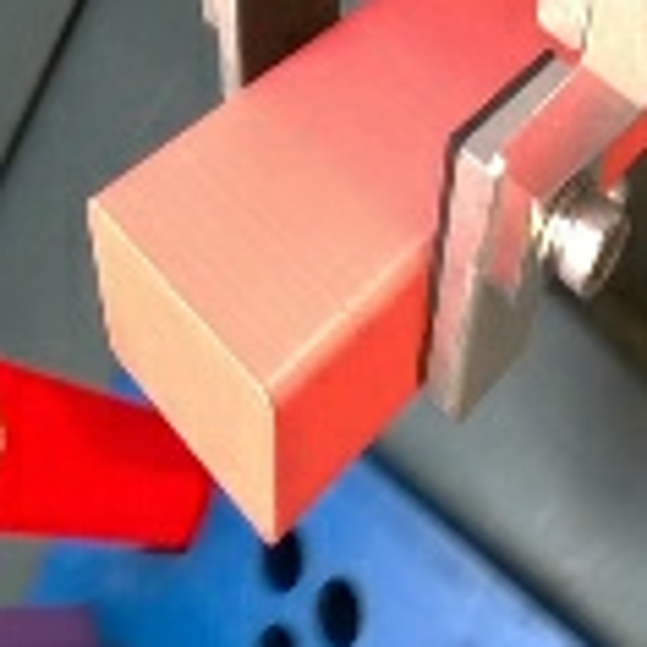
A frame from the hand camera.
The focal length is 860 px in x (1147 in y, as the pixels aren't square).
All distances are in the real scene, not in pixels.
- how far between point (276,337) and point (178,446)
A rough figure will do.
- Roughly 19 centimeters.
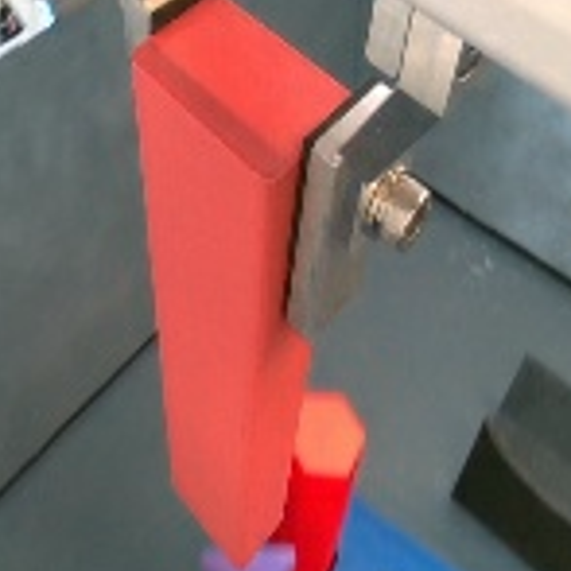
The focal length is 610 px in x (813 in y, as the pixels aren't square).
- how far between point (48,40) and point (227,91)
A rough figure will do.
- Roughly 42 centimeters.
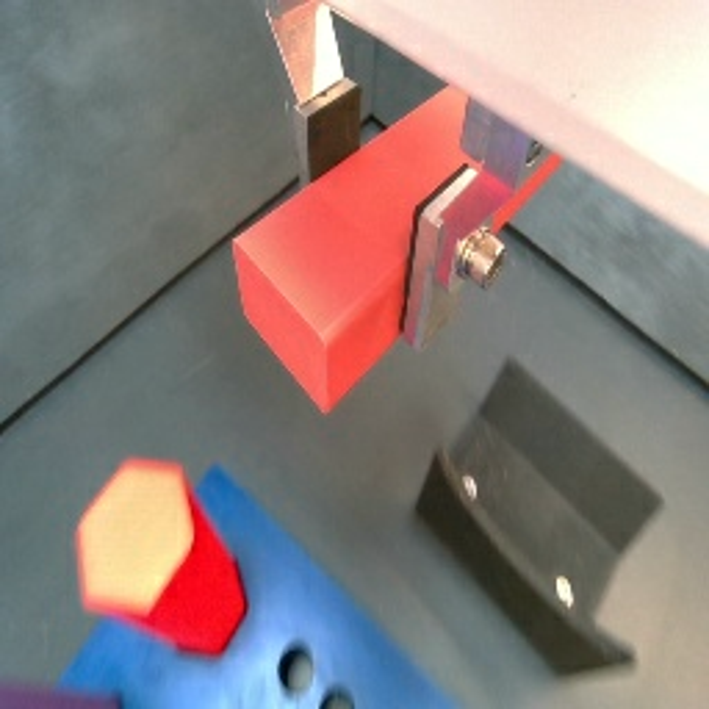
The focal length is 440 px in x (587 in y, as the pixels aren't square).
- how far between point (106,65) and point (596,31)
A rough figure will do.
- Roughly 38 centimeters.
